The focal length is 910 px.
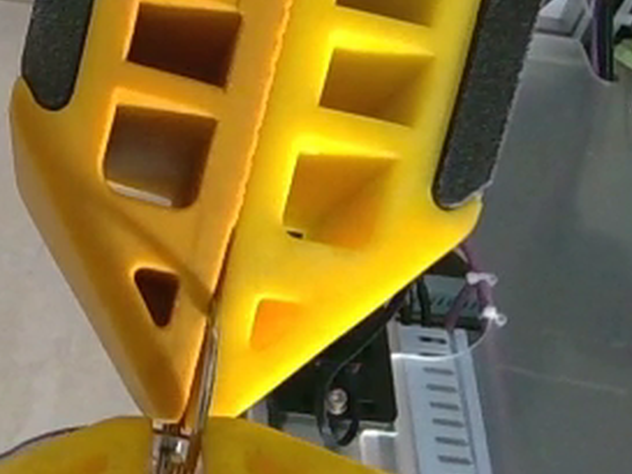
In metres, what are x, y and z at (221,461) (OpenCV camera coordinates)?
(-0.009, 0.019, 0.082)

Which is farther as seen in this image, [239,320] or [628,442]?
[628,442]

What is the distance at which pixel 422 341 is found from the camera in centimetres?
56.6

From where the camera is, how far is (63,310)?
0.513m

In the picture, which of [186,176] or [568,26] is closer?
[186,176]

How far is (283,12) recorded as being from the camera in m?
0.089

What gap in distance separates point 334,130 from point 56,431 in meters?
0.414

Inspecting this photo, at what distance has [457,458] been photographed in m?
0.521

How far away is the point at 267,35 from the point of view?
0.293 feet

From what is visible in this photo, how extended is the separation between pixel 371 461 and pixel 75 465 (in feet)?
1.446

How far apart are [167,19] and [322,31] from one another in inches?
0.62

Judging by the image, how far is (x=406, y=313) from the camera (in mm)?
575

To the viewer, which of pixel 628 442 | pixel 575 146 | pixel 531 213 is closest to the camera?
pixel 628 442

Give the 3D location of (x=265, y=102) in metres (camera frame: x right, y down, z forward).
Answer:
(-0.005, -0.013, 0.090)

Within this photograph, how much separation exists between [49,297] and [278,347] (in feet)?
1.459

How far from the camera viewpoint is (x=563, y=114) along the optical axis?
29.12 inches

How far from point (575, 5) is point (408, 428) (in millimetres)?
446

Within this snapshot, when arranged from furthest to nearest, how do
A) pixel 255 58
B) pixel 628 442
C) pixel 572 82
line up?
pixel 572 82 > pixel 628 442 > pixel 255 58

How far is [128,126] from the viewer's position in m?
0.091

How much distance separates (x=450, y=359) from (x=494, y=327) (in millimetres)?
41

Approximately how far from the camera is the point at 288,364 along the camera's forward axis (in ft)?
0.326

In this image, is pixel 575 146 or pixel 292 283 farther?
pixel 575 146

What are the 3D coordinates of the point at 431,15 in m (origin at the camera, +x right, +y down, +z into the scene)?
(0.012, -0.023, 0.095)
